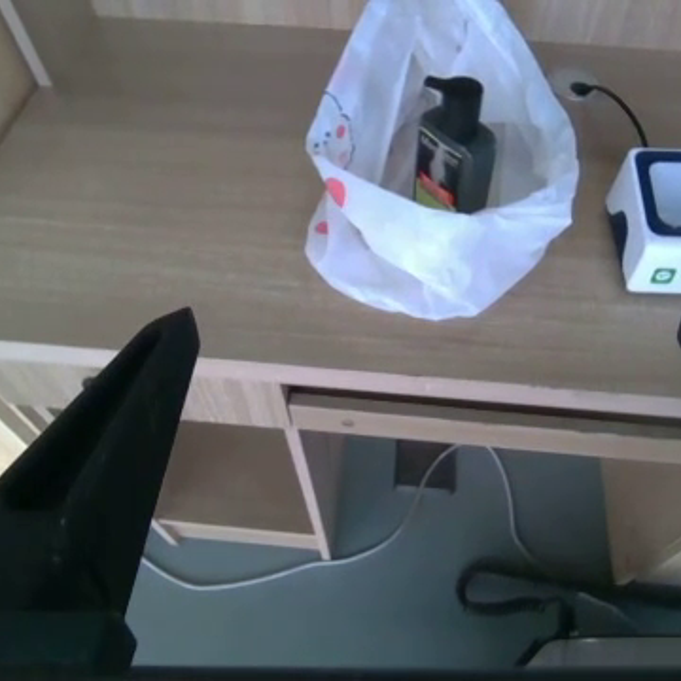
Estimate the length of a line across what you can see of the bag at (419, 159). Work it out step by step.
Actual size ≈ 20.7 cm
Edge pixels: (313, 159), (577, 159)
Size in the image = 577 − 313 = 264 px
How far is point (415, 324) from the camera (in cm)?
49.1
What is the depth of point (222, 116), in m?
0.634
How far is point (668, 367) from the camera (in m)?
0.472
